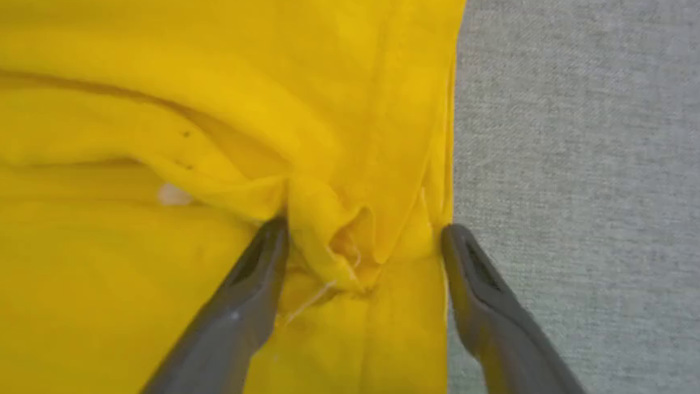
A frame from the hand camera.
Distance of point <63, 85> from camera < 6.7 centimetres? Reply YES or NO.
NO
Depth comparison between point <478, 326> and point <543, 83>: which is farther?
point <543, 83>
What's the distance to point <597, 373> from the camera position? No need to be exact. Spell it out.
ten centimetres
